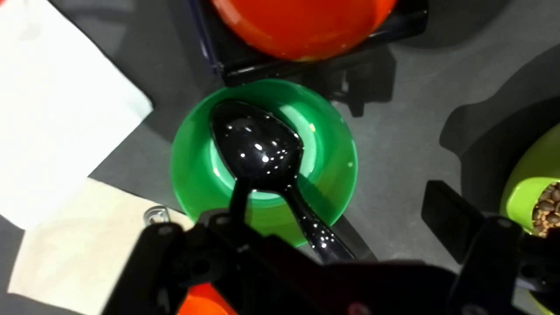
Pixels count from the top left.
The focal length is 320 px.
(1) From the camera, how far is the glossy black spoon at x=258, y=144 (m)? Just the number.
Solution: 0.217
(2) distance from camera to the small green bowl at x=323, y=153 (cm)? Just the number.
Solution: 24.6
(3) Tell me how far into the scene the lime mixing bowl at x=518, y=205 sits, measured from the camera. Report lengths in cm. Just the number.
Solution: 19.4
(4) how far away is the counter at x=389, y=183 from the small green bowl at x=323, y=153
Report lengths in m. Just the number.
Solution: 0.067
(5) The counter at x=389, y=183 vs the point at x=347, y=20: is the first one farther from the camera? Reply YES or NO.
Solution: YES
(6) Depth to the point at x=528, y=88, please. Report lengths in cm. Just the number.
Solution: 24.8
